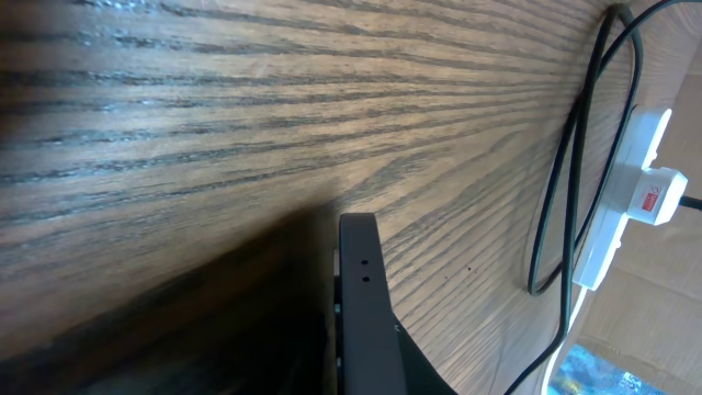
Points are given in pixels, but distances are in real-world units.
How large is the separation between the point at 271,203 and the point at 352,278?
2.3cm

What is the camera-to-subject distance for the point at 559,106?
0.606 feet

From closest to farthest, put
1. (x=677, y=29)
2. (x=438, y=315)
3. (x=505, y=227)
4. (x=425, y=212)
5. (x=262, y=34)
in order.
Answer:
1. (x=262, y=34)
2. (x=425, y=212)
3. (x=438, y=315)
4. (x=505, y=227)
5. (x=677, y=29)

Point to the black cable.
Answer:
[573,187]

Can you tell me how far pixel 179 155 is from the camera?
58 millimetres

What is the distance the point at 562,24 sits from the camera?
152mm

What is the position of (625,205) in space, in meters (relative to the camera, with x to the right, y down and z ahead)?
(0.278, 0.008, 0.358)

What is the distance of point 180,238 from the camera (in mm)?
62

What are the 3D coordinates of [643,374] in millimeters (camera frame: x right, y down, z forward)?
(614, 372, 745)

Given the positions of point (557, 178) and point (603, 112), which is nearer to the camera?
point (557, 178)

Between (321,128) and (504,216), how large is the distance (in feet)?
0.436

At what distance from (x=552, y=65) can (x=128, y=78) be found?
169mm

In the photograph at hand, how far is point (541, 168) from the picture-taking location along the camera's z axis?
19.7 cm

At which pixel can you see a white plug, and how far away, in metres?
[657, 195], 0.333 metres

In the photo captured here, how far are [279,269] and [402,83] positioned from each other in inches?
2.16

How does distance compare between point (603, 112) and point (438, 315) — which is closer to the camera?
point (438, 315)

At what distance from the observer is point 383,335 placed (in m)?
0.061

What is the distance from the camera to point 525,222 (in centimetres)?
20.9

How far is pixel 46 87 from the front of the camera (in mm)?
44

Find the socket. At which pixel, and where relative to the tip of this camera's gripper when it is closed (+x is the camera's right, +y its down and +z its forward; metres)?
(614,224), offset (0.279, -0.006, 0.278)
